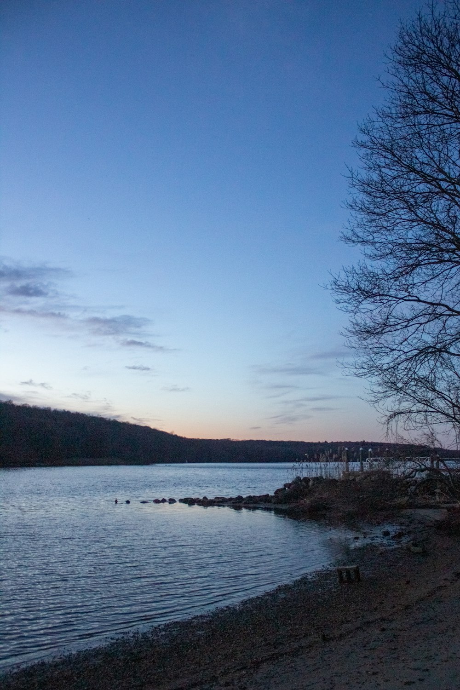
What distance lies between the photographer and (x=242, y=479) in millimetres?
68688

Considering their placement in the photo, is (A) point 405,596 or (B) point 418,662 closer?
(B) point 418,662

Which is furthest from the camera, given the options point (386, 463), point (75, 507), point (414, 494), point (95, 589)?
point (75, 507)

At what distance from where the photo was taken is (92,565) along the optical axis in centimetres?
1483

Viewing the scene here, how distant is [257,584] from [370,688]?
7.67 m

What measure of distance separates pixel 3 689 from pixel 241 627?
3.89m

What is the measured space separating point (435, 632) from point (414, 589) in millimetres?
3622

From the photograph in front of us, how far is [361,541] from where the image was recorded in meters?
18.3

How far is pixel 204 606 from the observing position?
1070 cm

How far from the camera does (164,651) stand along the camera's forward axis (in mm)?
7871

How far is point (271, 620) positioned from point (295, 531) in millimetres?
12541

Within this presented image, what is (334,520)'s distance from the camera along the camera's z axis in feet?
78.5

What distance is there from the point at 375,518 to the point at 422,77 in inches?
760

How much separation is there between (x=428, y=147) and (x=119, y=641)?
32.7ft

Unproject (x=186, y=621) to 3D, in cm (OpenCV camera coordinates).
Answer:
(-80, 516, 957)

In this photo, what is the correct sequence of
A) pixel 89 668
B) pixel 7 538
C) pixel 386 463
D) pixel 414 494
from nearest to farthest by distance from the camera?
pixel 89 668
pixel 386 463
pixel 7 538
pixel 414 494

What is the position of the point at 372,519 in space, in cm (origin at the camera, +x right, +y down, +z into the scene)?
(644, 785, 2311)

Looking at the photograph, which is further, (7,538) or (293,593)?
(7,538)

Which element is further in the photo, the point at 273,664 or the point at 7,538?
the point at 7,538

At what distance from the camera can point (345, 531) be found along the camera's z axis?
2084cm

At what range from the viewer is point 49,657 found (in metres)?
7.95

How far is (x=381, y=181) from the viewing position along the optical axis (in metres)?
9.20

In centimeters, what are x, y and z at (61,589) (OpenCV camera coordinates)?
(-399, 579, 1217)
